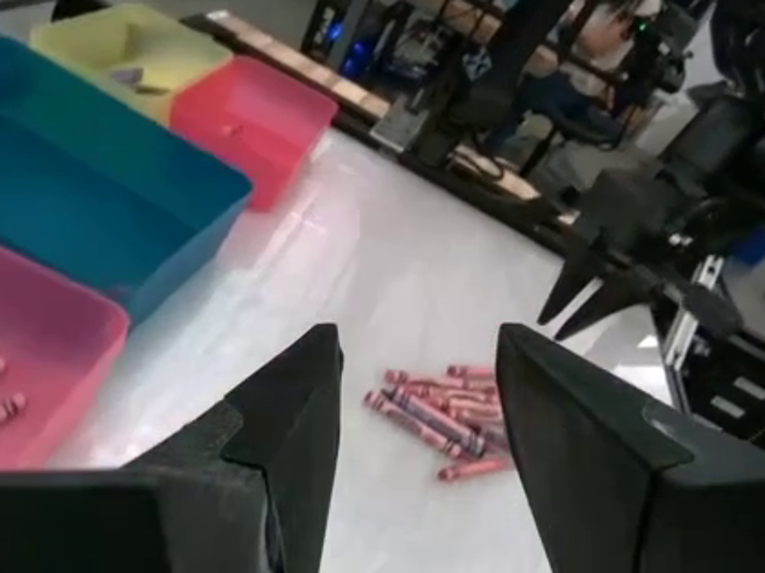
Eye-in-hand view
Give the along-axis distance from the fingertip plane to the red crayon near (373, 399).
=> 280 millimetres
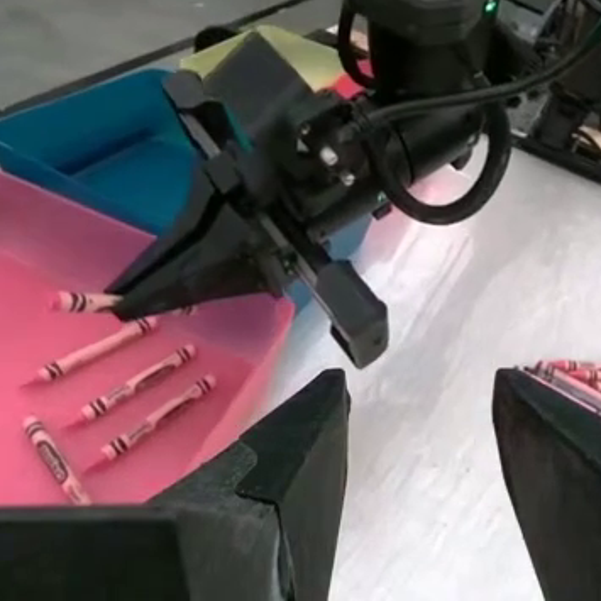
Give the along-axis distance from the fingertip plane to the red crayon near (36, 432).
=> 156 millimetres
